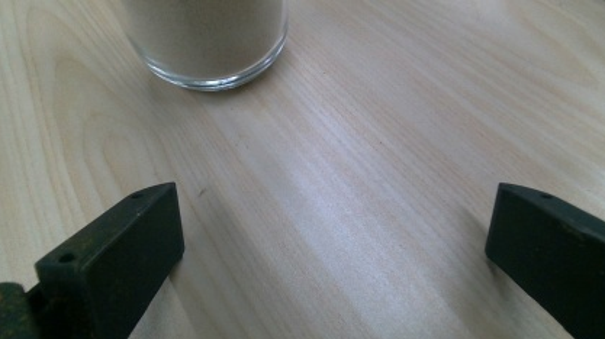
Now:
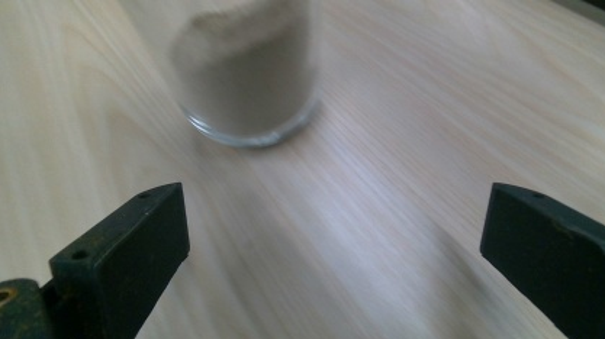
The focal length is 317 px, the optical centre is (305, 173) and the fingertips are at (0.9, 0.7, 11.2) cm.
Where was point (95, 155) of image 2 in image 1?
[38, 100]
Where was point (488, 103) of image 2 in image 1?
[464, 59]
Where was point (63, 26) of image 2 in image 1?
out of view
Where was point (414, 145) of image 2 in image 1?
[386, 98]
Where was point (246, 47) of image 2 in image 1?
out of view
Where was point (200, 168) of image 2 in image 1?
[154, 114]
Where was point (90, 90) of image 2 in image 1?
[36, 31]
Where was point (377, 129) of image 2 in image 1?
[347, 80]
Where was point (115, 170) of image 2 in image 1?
[60, 115]
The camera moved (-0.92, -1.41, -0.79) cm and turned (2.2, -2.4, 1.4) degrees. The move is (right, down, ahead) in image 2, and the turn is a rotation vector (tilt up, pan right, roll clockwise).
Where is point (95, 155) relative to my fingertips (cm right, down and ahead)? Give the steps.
Match in image 1: (38, 100)
Lens distortion: small
Without the rotation = (38, 100) rotated by (-2.2, 2.4, -1.4) degrees = (60, 121)
Shift in x = 60 − 95 = -35 px
Pixels from centre = 60 − 305 = -245 px
Depth = (focal length × move right − pixels from centre × move ahead) ÷ shift = (317 × (-0.92) − (-245) × (-0.79)) ÷ (-35) = (-291.64 − 193.55) ÷ (-35) = -485.19 ÷ (-35) = 13.9 cm
Right of the camera = (x − centre x) × depth ÷ focal length = (95 − 305) × 13.9 ÷ 317 = -9.2 cm
Down from the camera = (y − centre y) × depth ÷ focal length = (155 − 173) × 13.9 ÷ 317 = -0.8 cm
Offset = (right, down, depth) − fingertips = (-9.2, -0.8, 13.9) − (0.9, 0.7, 11.2) = (-10.1, -1.5, 2.7) cm
Between the fingers? no
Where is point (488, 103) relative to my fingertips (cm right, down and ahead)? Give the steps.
Match in image 1: (464, 59)
Lens distortion: small
Without the rotation = (464, 59) rotated by (-2.2, 2.4, -1.4) degrees = (476, 66)
Shift in y = 66 − 103 = -37 px
Pixels from centre = 66 − 173 = -107 px
Depth = (focal length × move down − pixels from centre × move ahead) ÷ shift = (317 × (-1.41) − (-107) × (-0.79)) ÷ (-37) = (-446.97 − 84.53) ÷ (-37) = -531.5 ÷ (-37) = 14.4 cm
Right of the camera = (x − centre x) × depth ÷ focal length = (488 − 305) × 14.4 ÷ 317 = 8.3 cm
Down from the camera = (y − centre y) × depth ÷ focal length = (103 − 173) × 14.4 ÷ 317 = -3.2 cm
Offset = (right, down, depth) − fingertips = (8.3, -3.2, 14.4) − (0.9, 0.7, 11.2) = (7.4, -3.9, 3.2) cm
Between the fingers? no
